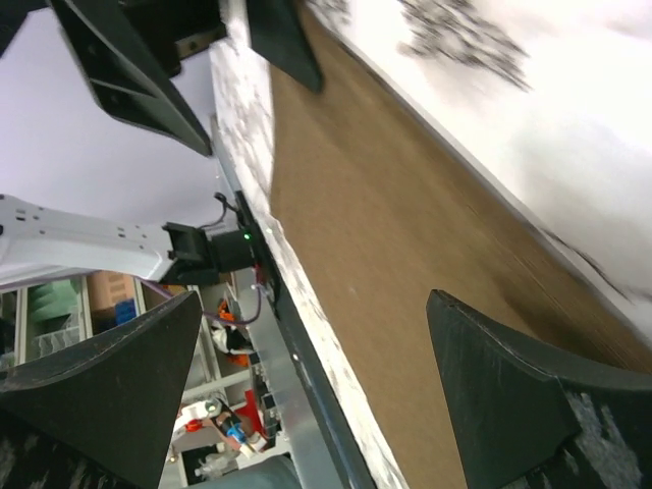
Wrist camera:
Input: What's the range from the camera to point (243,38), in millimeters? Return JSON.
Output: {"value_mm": 406}
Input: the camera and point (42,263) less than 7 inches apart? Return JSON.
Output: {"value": false}
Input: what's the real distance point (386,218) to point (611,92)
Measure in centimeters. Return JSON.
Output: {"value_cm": 13.3}
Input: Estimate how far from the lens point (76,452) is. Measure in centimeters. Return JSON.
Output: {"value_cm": 7.7}
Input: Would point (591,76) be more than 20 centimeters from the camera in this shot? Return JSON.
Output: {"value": false}
